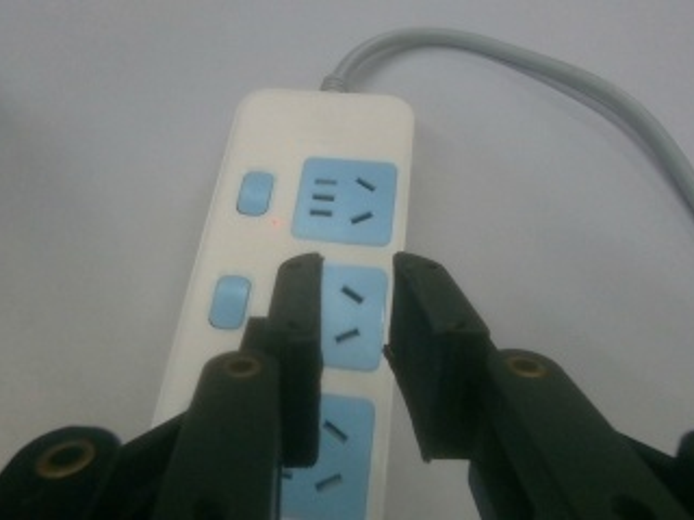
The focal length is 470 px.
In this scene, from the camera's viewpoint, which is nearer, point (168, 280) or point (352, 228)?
point (352, 228)

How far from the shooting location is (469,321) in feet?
0.254

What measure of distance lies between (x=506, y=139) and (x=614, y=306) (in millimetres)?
82

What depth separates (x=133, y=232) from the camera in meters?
0.195

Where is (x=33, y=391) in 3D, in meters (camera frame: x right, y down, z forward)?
(-0.118, 0.049, 0.168)

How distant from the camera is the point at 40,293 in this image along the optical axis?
0.184 m

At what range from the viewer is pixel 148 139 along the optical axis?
0.214m

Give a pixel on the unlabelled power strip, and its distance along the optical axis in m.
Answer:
[313,217], 0.163 m

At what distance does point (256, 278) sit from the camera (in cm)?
15.4

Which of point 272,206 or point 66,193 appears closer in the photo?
point 272,206

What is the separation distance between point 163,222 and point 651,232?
0.651 ft

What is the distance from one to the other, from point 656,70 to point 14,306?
0.989 ft

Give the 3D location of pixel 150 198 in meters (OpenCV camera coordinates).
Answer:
(-0.087, -0.027, 0.202)

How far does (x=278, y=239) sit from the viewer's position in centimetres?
16.0

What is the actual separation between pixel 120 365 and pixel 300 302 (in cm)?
12.0

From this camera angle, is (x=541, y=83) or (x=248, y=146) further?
(x=541, y=83)

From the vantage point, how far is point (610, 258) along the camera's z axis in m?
0.189

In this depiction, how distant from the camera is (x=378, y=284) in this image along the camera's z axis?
152 millimetres
